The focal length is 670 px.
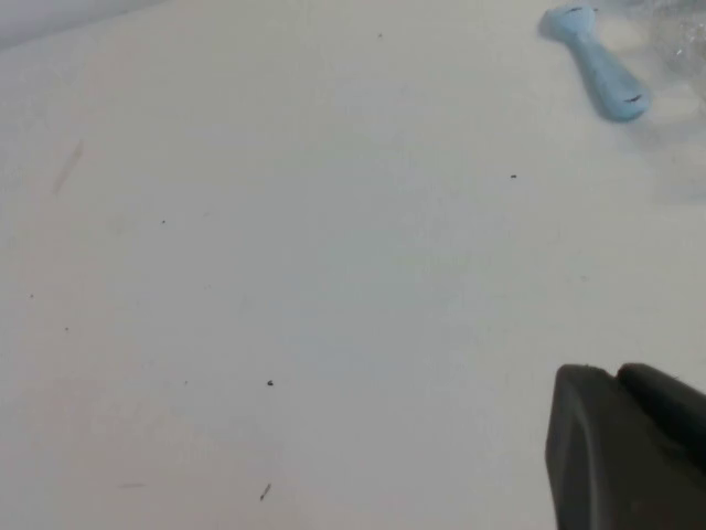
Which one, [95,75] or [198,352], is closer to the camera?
[198,352]

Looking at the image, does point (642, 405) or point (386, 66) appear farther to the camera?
point (386, 66)

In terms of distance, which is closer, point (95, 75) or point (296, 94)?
point (296, 94)

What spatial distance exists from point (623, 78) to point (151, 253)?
303 millimetres

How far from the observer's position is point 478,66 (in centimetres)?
47.4

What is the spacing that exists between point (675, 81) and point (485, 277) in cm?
18.7

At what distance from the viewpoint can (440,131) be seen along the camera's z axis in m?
0.426

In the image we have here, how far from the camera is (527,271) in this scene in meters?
0.320

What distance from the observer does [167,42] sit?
65.3cm

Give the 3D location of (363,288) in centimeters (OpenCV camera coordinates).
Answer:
(0.4, 0.9, 33.9)

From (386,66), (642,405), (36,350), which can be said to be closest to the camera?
(642,405)

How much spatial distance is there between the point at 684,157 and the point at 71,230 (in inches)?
14.78

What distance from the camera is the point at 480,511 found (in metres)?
0.243

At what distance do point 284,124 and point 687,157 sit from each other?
265mm

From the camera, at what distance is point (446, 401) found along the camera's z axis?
0.280 meters

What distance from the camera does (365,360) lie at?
0.305m

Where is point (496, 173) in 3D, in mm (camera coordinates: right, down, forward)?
(80, -55, 379)

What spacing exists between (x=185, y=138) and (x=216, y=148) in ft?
0.124

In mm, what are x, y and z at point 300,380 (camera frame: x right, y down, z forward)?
(-25, 50, 307)

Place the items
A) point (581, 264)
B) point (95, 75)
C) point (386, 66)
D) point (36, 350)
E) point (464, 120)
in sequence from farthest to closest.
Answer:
point (95, 75) → point (386, 66) → point (464, 120) → point (36, 350) → point (581, 264)

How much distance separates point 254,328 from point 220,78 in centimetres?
30.5

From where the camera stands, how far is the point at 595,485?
0.081 meters

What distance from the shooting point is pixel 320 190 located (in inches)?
16.22
